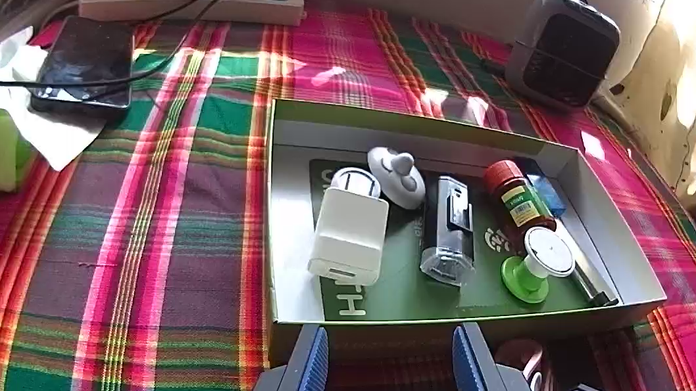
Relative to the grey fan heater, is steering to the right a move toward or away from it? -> toward
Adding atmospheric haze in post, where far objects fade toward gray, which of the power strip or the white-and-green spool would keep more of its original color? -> the white-and-green spool
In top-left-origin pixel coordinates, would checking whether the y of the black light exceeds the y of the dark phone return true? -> yes
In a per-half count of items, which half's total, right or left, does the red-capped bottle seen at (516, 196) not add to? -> left
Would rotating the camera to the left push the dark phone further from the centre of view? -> no
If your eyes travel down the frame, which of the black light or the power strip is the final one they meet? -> the black light
